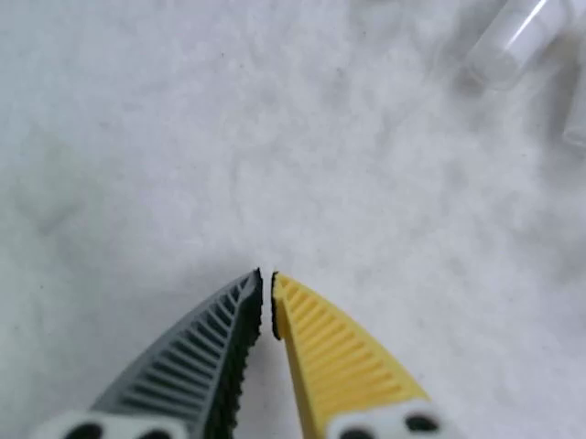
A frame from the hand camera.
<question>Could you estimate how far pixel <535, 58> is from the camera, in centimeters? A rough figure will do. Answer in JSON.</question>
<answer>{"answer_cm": 14}</answer>
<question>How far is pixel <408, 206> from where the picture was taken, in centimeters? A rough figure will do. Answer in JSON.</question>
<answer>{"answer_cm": 14}</answer>
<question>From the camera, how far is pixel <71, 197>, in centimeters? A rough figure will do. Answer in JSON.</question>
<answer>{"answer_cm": 17}</answer>
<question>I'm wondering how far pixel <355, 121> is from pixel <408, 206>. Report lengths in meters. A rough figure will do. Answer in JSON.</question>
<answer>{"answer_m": 0.04}</answer>
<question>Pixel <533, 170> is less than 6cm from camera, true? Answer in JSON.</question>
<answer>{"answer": false}</answer>
